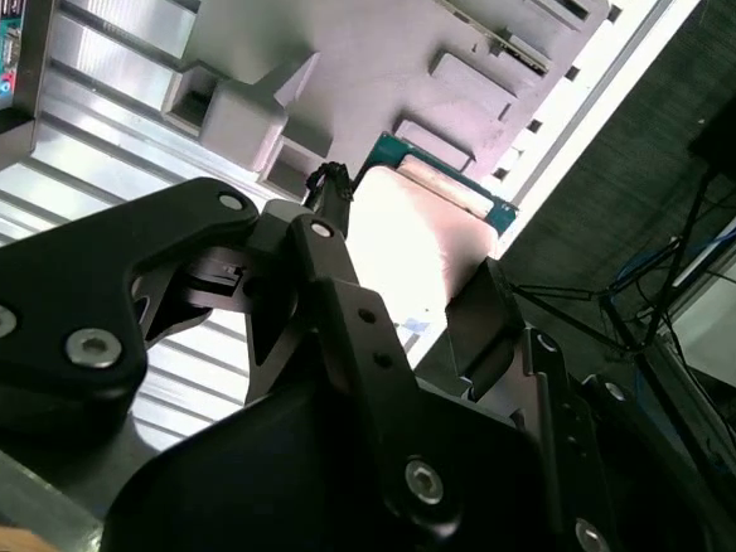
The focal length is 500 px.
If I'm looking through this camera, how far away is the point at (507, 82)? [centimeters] It's 31.8 cm away.
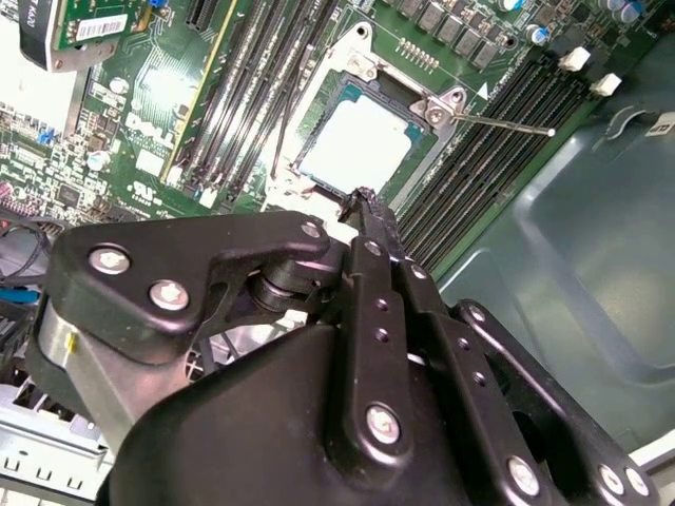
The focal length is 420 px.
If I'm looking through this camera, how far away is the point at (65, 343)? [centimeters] It's 7.2 cm away.
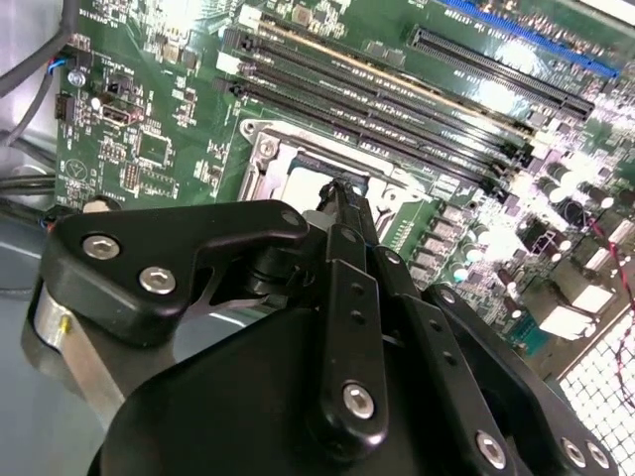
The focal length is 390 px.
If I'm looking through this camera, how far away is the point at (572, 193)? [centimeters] It's 20.9 cm away.
